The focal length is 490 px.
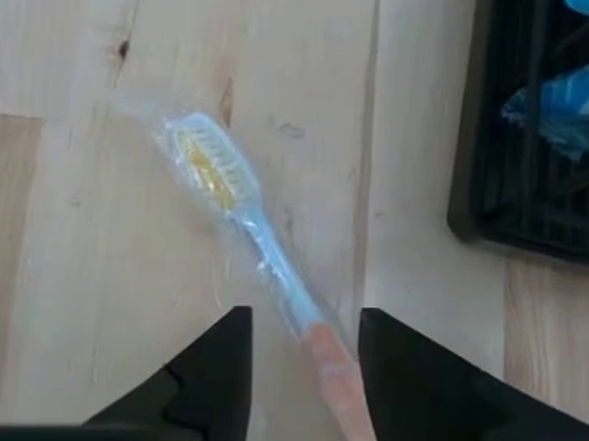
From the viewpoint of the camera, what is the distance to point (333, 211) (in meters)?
0.15

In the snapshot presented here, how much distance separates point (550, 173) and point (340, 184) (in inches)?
2.18

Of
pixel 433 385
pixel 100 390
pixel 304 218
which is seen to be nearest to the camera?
pixel 433 385

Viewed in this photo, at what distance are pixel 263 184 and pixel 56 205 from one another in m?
0.06

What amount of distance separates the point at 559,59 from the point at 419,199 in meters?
0.05

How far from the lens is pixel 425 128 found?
15.9cm

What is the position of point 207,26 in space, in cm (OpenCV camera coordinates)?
(-2.7, -5.9, 15.2)

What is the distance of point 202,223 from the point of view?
0.454 feet

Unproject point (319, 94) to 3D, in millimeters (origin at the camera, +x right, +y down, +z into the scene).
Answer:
(7, -38, 154)

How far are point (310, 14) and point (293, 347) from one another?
104mm

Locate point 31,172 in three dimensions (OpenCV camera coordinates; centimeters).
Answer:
(-7.3, -1.3, 13.2)

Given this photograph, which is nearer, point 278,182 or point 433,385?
point 433,385

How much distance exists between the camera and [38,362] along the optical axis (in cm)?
12.2

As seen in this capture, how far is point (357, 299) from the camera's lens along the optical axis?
5.60 inches

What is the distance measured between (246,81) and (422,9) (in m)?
0.07

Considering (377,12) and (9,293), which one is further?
(377,12)

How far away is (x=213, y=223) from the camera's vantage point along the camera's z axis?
0.456ft

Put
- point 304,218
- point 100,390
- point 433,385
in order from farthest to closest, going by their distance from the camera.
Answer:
point 304,218, point 100,390, point 433,385

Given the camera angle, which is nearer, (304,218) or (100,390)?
(100,390)

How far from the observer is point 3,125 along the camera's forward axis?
0.438 ft

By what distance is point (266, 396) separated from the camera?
13.1 centimetres

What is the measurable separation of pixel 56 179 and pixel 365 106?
0.09 m

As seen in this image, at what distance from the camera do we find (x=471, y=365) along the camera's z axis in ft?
0.25
